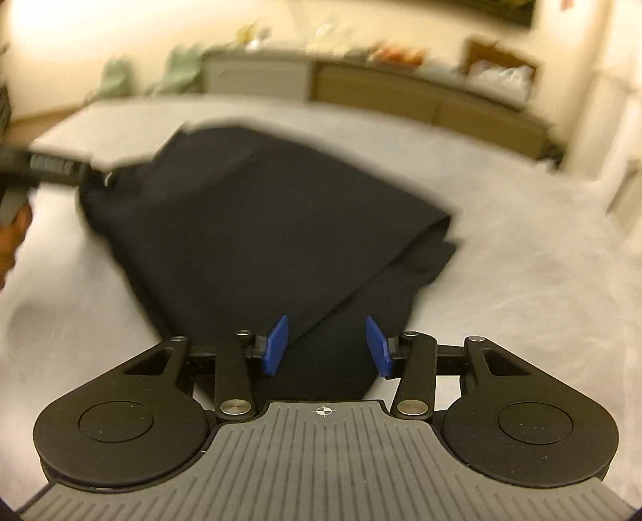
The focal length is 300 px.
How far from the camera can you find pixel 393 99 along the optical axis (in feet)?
3.798

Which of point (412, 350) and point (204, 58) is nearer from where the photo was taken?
point (412, 350)

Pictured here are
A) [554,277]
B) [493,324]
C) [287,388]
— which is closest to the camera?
[287,388]

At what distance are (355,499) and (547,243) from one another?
1.240 feet

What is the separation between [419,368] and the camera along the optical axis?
7.4 centimetres

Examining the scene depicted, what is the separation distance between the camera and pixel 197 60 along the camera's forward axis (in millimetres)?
1426

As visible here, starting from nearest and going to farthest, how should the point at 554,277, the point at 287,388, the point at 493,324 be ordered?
the point at 287,388 → the point at 493,324 → the point at 554,277

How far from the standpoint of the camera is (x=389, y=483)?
1.59 inches

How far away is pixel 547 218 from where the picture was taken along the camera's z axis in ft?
1.109

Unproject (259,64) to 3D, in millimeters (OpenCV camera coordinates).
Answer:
(-327, -918, 1191)

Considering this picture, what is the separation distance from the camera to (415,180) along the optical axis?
1.186 feet

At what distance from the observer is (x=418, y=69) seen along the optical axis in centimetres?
114.9

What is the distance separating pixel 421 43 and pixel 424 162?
131.1 cm

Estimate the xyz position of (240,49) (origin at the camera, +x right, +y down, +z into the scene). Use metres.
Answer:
(-0.486, -1.153, 1.317)

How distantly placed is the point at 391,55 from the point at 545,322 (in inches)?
53.78

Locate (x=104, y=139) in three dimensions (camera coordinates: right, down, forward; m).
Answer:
(-0.435, -0.229, 0.429)

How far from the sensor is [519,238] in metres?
0.297

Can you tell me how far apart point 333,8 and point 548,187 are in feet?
4.772

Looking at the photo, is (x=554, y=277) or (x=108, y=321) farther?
(x=554, y=277)

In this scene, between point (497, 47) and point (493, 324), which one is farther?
point (497, 47)

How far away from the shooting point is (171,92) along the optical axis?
1380mm

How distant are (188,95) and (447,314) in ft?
6.091

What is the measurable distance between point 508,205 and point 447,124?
1.005 metres
